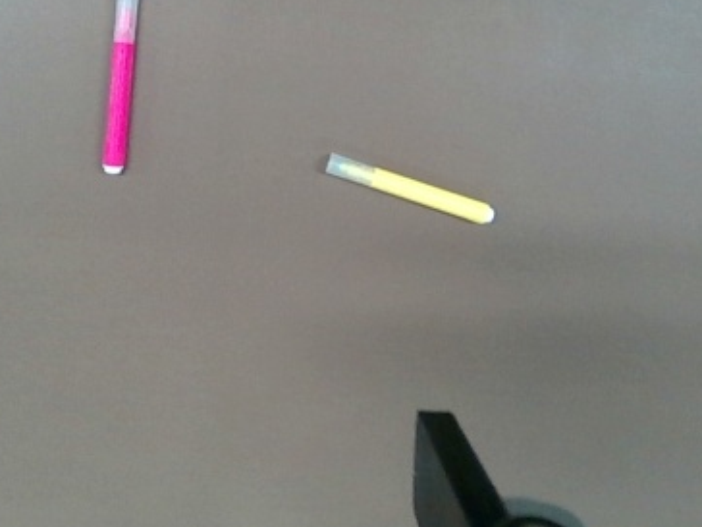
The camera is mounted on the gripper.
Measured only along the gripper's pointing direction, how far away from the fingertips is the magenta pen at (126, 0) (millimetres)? About 401 mm
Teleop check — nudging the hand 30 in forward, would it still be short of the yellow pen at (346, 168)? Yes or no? No
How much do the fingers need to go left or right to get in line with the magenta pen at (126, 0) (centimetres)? 7.9 cm to the left
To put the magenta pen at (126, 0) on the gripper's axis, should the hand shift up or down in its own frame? Up
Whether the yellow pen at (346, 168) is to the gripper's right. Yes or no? Yes
